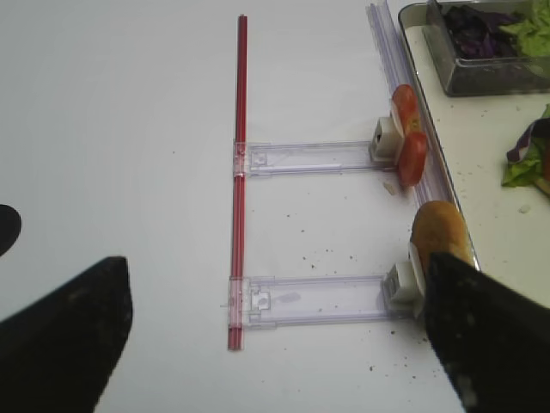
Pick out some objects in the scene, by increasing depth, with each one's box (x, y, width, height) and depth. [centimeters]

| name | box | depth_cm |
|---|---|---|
| bread roll | [411, 201, 63, 73] | 27.4 |
| white plastic block | [387, 262, 32, 43] | 28.8 |
| red rod | [228, 15, 20, 336] | 31.9 |
| red tomato slice | [397, 132, 30, 55] | 34.5 |
| red tomato slice | [392, 84, 29, 52] | 36.8 |
| white plastic block | [370, 117, 34, 47] | 37.3 |
| black round object | [0, 205, 21, 51] | 37.7 |
| purple cabbage | [506, 118, 44, 45] | 38.6 |
| clear plastic rail | [234, 141, 160, 36] | 40.8 |
| clear plastic container | [424, 0, 126, 96] | 42.2 |
| purple cabbage | [443, 6, 78, 53] | 48.4 |

